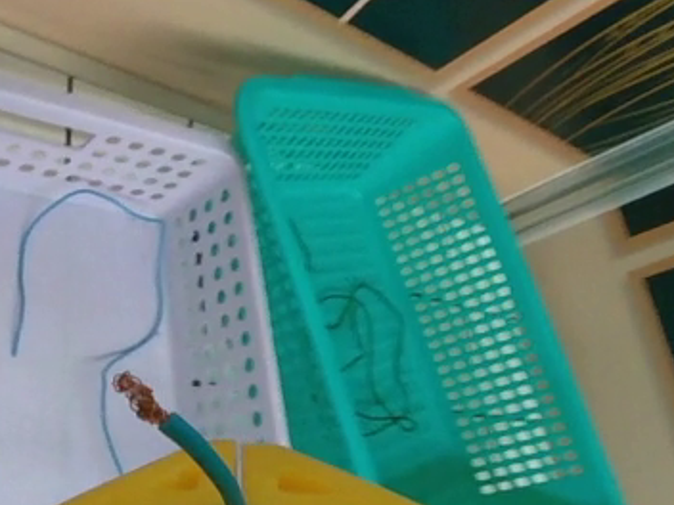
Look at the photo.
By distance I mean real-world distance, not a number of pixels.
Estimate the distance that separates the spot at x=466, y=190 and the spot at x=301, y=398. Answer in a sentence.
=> Going straight from the spot at x=466, y=190 to the spot at x=301, y=398 covers 0.262 m.
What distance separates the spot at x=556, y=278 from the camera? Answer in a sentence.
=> The camera's distance to the spot at x=556, y=278 comes out to 0.835 m.
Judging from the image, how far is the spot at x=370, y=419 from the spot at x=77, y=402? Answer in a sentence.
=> The 3D distance between the spot at x=370, y=419 and the spot at x=77, y=402 comes to 0.239 m.
